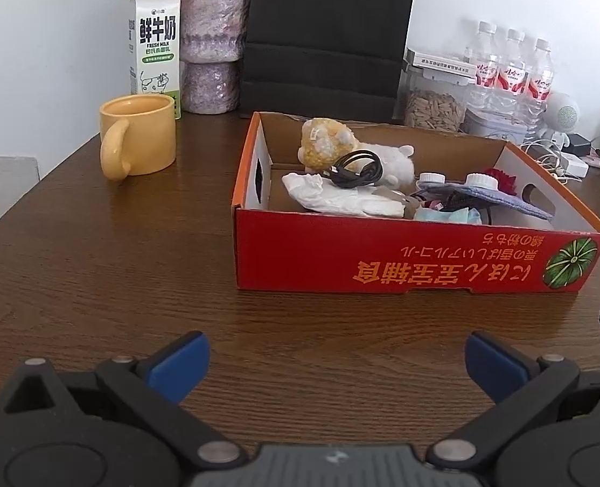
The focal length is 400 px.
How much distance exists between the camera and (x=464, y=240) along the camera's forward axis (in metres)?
0.275

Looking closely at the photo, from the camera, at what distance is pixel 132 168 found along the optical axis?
437mm

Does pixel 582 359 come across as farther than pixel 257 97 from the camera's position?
No

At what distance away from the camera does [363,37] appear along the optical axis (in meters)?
0.560

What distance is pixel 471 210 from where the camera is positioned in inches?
12.00

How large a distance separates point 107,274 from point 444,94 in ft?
1.849

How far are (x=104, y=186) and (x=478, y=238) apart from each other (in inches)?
15.27

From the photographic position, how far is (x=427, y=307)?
29.7cm

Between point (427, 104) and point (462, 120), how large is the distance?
9.8cm

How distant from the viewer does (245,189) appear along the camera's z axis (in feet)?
0.957

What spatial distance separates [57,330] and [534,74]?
2.676 feet

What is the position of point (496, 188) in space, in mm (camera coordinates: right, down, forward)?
(215, -61, 404)

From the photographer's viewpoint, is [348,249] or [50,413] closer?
[50,413]

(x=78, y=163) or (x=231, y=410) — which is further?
(x=78, y=163)

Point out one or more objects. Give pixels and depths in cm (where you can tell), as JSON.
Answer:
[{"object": "black paper bag", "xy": [330, 30], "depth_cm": 56.1}, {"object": "yellow mug", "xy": [139, 143], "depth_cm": 42.1}, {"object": "red cardboard box", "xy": [411, 261], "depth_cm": 28.6}, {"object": "coiled black cable", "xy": [357, 170]}, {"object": "milk carton", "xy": [155, 46], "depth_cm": 53.3}]

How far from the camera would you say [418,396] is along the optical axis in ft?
0.756

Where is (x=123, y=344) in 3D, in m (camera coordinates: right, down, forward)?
(-0.120, 0.068, 0.247)

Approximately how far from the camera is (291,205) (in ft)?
1.356
